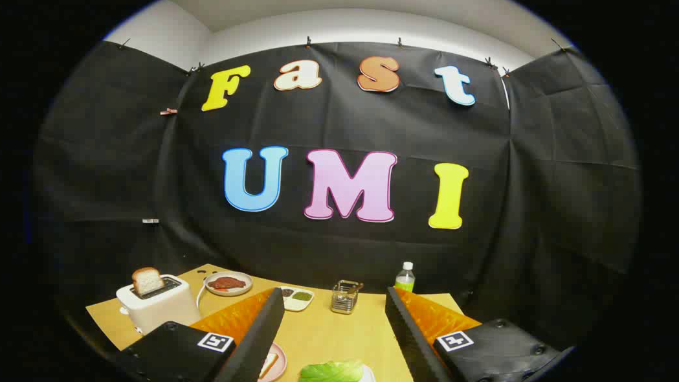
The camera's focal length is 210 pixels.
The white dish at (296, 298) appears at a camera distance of 0.662 meters.
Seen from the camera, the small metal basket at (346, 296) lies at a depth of 0.607 meters.
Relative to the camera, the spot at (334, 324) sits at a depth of 0.522 meters.
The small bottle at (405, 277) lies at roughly 0.587 meters from the camera.
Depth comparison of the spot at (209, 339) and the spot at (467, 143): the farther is the spot at (467, 143).
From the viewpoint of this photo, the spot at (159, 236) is 0.845 meters away.
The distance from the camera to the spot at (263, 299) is 0.116 meters.
